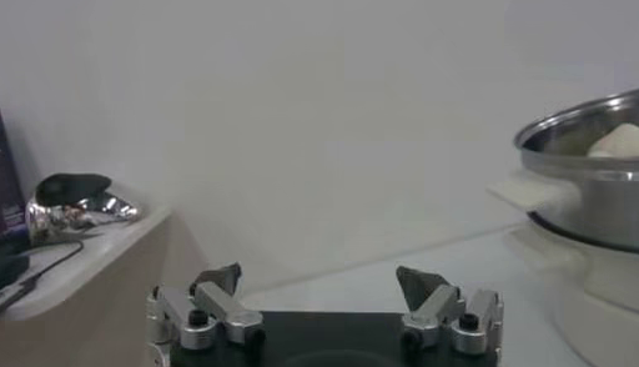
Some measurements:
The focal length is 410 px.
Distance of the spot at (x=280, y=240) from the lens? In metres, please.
Roughly 0.753m
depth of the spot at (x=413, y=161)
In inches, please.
Roughly 27.9in
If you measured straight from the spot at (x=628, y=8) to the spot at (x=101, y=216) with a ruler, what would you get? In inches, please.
Roughly 36.0in
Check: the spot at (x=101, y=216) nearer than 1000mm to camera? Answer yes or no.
Yes
